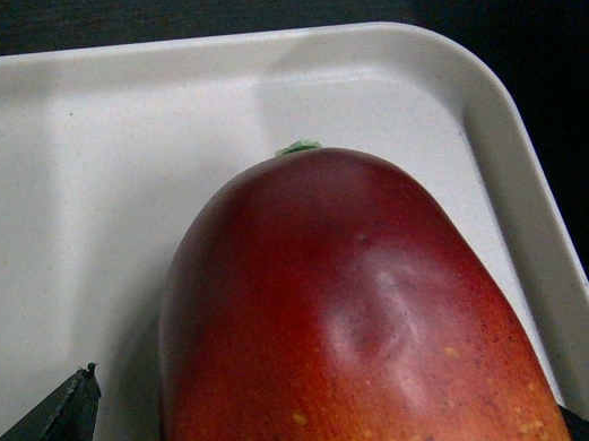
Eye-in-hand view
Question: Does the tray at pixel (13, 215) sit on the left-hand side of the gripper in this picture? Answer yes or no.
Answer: yes

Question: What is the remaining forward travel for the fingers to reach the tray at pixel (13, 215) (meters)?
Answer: 0.032m more.

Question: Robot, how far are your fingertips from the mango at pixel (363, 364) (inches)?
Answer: I'd put it at 1.6in.

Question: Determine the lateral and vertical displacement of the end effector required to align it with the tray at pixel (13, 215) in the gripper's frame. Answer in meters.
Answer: It's 0.066m left and 0.024m up in the gripper's frame.

